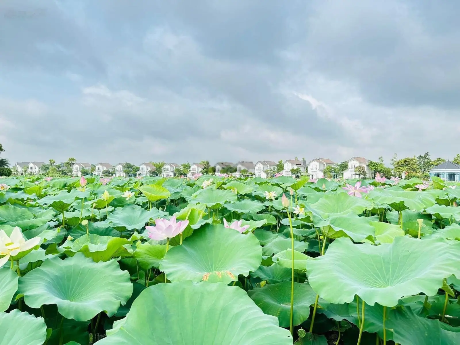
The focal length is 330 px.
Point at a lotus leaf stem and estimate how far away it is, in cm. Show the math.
Pixel: (445, 307)
Opposite edges: (441, 321), (446, 292)
Apparent span = sqrt((446 - 441)**2 + (321 - 292)**2) = 29 px
True span ~ 15.5 cm
Depth = focal length * true span / apparent span = 330 * 15.5 / 29 = 176.4 cm
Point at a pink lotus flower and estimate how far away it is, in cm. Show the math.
Pixel: (166, 228)
Opposite edges: (148, 233), (188, 223)
Apparent span = sqrt((188 - 148)**2 + (233 - 223)**2) = 41 px
True span ~ 21.6 cm
Depth = focal length * true span / apparent span = 330 * 21.6 / 41 = 173.9 cm
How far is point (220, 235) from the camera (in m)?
1.856
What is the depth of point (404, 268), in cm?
157.4
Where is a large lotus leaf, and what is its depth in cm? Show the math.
Pixel: (77, 287)
Opposite edges: (19, 285), (131, 288)
Apparent span = sqrt((131 - 19)**2 + (288 - 285)**2) = 112 px
True span ~ 55.9 cm
Depth = focal length * true span / apparent span = 330 * 55.9 / 112 = 164.7 cm
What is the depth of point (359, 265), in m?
1.626
